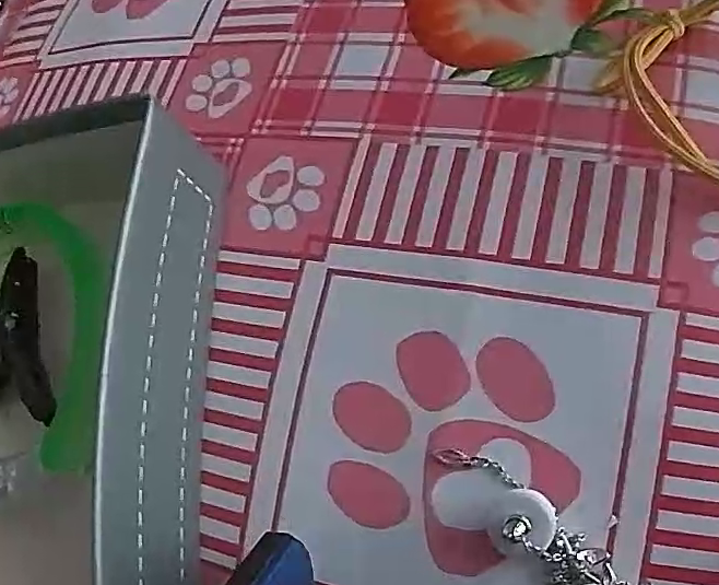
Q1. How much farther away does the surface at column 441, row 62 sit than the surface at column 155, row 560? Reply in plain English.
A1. Along the optical axis, the surface at column 441, row 62 is offset behind the surface at column 155, row 560 by 1.3 inches.

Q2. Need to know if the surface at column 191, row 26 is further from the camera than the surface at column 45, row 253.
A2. yes

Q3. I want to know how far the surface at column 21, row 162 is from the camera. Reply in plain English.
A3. The surface at column 21, row 162 has a depth from the camera of 5.8 inches.

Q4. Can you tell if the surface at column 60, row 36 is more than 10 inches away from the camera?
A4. no

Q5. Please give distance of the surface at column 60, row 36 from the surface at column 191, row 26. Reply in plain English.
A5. distance from the surface at column 60, row 36 to the surface at column 191, row 26 is roughly 2.4 inches

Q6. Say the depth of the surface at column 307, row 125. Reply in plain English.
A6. The depth of the surface at column 307, row 125 is 6.1 inches.

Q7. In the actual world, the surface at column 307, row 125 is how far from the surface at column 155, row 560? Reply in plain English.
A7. The surface at column 155, row 560 lies at a distance from the surface at column 307, row 125 of about 3.9 inches.

